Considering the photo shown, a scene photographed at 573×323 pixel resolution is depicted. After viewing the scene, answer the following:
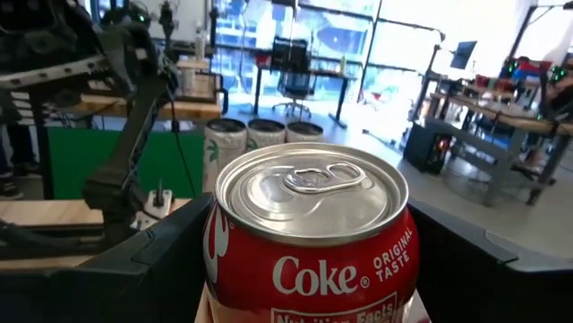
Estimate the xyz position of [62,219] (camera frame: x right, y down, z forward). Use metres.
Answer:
(-0.477, 0.132, 0.615)

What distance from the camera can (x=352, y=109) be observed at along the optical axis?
4563 mm

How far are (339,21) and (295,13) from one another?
67.7 centimetres

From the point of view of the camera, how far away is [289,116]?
4.033 m

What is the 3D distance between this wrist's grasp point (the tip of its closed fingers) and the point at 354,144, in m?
3.678

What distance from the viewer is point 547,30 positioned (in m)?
3.201

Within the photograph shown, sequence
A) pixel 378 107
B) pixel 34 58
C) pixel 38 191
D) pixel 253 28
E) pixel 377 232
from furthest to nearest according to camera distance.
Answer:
pixel 378 107, pixel 253 28, pixel 38 191, pixel 34 58, pixel 377 232

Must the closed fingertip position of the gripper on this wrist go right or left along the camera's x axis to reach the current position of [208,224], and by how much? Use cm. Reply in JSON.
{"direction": "left", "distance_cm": 3.3}

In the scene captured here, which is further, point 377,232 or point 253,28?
point 253,28

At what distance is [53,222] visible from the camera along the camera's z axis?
23.73 inches

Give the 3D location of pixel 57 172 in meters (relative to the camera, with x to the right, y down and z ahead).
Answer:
(-1.108, 0.073, 1.402)

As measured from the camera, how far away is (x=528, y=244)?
7.349ft

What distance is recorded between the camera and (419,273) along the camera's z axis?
87mm

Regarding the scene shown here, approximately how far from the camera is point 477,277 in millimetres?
65

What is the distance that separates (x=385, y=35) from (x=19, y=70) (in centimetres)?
477.8

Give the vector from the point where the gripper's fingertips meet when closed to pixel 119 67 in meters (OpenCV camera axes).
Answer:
(-0.166, -0.103, 0.162)

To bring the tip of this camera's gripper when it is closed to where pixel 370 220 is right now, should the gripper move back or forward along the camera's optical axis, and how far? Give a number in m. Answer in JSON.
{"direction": "back", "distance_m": 0.033}

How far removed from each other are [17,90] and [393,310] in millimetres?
334

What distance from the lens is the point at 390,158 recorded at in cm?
344.0

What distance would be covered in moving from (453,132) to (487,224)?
3.333ft

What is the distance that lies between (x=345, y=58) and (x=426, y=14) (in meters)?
1.389

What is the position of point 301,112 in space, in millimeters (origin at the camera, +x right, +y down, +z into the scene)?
(234, -649, 4194)

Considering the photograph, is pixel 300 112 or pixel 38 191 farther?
pixel 300 112

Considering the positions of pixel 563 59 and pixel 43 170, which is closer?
pixel 43 170

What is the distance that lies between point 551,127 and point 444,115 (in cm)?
99.0

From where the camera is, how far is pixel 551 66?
2983 mm

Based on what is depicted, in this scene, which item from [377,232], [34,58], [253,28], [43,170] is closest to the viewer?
[377,232]
